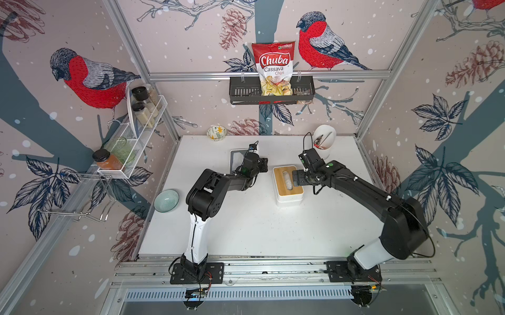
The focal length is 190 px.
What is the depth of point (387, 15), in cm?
78.1
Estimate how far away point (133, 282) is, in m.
0.733
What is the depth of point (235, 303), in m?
0.688
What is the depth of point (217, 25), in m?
0.805
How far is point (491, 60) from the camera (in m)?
0.556
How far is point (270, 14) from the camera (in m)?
0.784
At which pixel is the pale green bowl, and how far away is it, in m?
(166, 200), 0.922 m
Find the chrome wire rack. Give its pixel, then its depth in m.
(91, 195), 0.656 m
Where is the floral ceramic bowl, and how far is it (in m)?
(216, 133), 1.223 m
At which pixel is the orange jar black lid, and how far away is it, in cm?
(105, 160), 60.0 cm
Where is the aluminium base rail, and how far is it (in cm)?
(150, 272), 75.7 cm
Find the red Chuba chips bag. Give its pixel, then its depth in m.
(274, 61), 0.811 m
